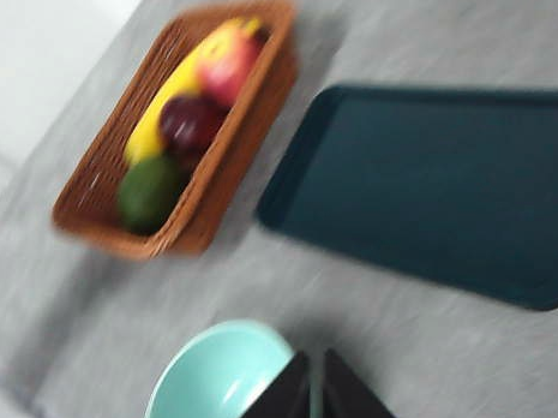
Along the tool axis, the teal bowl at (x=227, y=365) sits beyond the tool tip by 22.7 cm.
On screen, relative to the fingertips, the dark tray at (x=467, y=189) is higher.
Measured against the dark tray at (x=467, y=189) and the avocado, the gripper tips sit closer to the dark tray.
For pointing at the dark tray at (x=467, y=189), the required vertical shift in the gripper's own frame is down.
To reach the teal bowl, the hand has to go left.
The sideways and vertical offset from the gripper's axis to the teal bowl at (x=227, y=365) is 6.2 cm to the left and 15.5 cm down.
